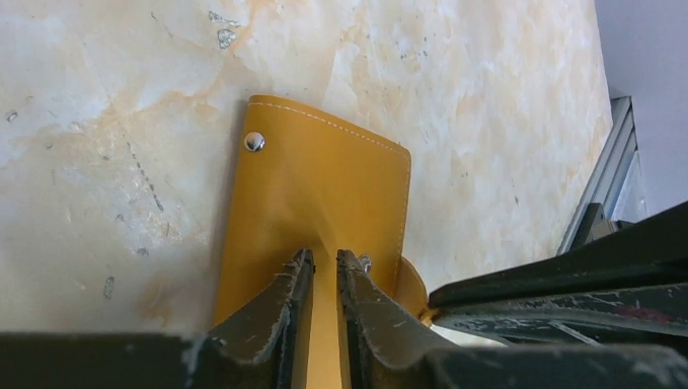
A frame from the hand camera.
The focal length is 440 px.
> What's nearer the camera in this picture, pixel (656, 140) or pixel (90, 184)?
Pixel (90, 184)
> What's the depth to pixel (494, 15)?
29.5 cm
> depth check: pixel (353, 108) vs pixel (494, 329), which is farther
Pixel (353, 108)
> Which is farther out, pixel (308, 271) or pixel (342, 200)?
Pixel (342, 200)
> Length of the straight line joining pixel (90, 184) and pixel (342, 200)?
8.4 cm
